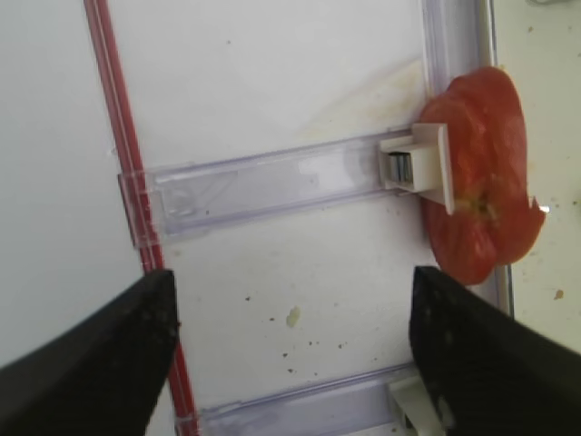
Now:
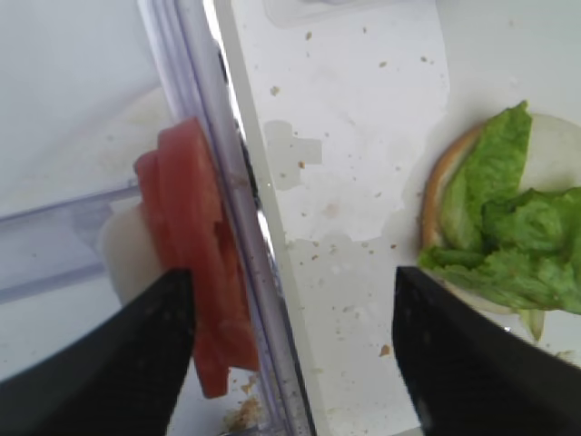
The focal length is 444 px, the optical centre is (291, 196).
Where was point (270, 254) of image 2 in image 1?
hidden
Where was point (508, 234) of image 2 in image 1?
out of view
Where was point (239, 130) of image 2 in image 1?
hidden
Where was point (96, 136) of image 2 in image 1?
[370, 94]
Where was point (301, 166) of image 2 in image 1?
hidden
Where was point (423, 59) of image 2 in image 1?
out of view
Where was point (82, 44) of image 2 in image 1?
[373, 25]
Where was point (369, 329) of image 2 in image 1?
[548, 274]
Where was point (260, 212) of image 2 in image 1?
hidden
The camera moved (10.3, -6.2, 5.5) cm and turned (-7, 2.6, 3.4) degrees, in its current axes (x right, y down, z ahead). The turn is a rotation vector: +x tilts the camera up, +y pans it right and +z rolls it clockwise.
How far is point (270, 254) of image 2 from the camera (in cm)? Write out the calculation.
Same point in image 1: hidden, so can't triangulate
Depth by eye ~ 20.0 cm
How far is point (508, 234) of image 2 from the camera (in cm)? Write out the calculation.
Same point in image 1: out of view, so can't triangulate
Depth by eye ~ 19.9 cm
